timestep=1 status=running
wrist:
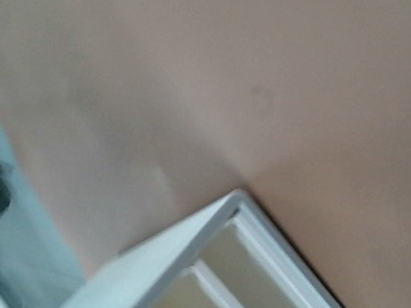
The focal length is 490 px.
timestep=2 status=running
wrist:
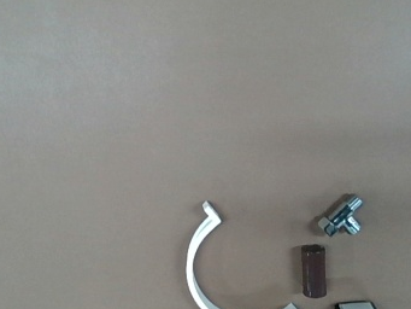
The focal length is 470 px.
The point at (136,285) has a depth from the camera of 596 mm.
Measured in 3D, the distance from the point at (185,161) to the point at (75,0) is 229 mm.
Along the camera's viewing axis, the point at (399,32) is 559 mm out.
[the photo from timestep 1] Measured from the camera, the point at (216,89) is 429 mm away.
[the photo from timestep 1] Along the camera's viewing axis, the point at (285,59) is 369 mm out.
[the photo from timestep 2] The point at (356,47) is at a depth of 561 mm.
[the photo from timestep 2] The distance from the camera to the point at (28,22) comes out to 556 mm.
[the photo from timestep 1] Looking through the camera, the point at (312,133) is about 390 mm away.
